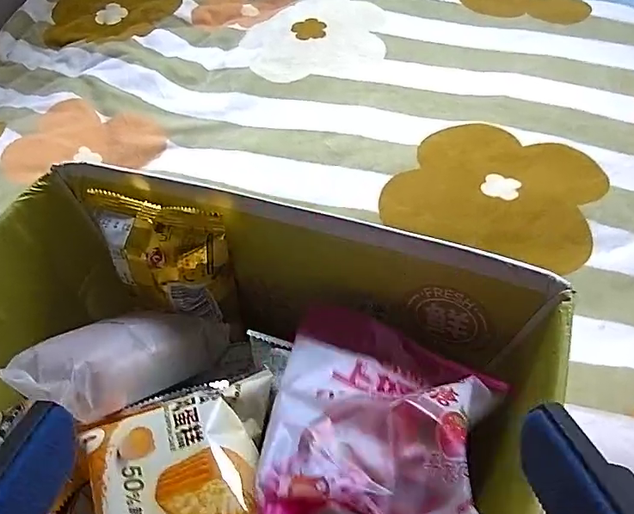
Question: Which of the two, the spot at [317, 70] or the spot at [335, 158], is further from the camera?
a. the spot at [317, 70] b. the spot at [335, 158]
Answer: a. the spot at [317, 70]

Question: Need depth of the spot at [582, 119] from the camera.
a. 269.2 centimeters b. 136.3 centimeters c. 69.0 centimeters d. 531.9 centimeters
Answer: c. 69.0 centimeters

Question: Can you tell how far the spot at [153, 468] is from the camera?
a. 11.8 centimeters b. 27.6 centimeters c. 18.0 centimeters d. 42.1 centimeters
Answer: c. 18.0 centimeters

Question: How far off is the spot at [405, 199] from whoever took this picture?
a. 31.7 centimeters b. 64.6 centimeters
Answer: b. 64.6 centimeters

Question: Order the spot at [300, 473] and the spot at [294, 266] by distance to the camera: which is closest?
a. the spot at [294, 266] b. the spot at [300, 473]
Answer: b. the spot at [300, 473]

